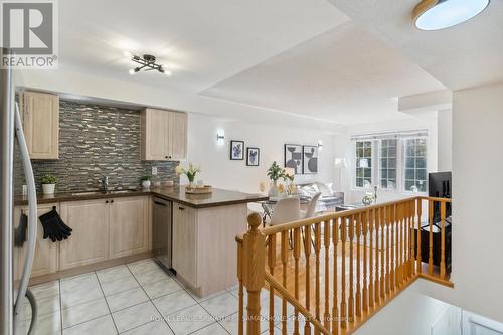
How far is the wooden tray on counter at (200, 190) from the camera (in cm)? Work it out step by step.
Edge pixels: (185, 190), (212, 189)
True size: about 35.3 cm
Size in pixels = sqrt((212 - 185)^2 + (190 - 189)^2) = 27 px
Focal length: about 240 px
Depth = focal length * true size / size in pixels = 240 * 35.3 / 27 = 313.8 cm
